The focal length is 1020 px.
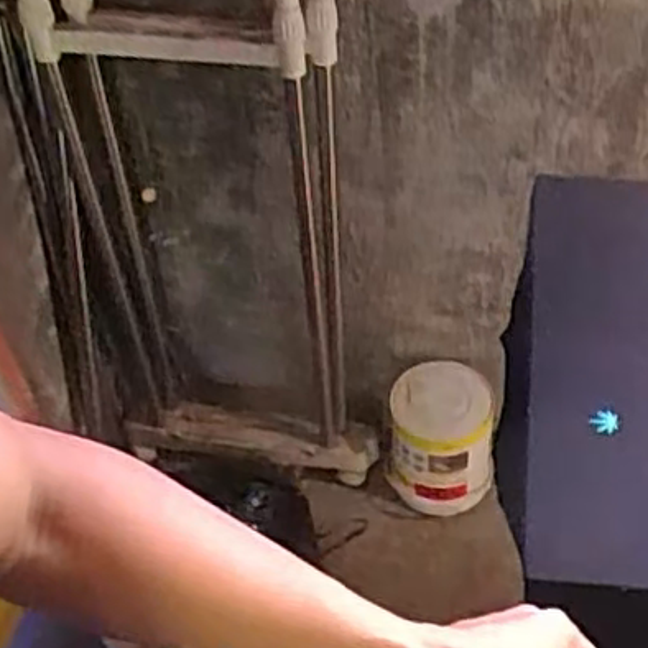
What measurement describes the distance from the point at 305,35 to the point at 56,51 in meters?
0.30

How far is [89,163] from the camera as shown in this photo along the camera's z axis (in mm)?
1411

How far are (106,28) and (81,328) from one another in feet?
1.56

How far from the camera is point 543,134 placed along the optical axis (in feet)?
4.51

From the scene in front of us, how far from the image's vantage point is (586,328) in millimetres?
803

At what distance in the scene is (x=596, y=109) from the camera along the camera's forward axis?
1.34m

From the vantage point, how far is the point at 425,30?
4.215 ft

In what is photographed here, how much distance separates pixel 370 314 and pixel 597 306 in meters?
0.88

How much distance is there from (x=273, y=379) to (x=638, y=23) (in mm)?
834

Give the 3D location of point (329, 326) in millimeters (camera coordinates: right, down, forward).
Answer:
(11, 5, 1687)

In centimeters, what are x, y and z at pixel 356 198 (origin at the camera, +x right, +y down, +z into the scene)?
(4.8, -18.2, 150.2)

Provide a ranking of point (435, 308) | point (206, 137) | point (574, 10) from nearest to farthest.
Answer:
1. point (574, 10)
2. point (206, 137)
3. point (435, 308)

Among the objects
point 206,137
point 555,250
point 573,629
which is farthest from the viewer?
point 206,137

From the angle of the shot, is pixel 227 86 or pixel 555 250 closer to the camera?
pixel 555 250

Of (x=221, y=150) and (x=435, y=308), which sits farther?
(x=435, y=308)

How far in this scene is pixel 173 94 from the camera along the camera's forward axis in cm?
133.3

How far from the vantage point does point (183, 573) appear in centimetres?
50.4

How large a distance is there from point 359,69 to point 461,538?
0.82 metres

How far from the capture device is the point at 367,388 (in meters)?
1.81

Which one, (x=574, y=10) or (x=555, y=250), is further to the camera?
(x=574, y=10)

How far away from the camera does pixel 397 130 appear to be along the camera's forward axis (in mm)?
1398

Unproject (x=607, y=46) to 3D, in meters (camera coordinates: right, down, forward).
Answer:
(0.355, -0.347, 1.269)

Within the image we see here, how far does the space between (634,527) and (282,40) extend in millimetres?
752
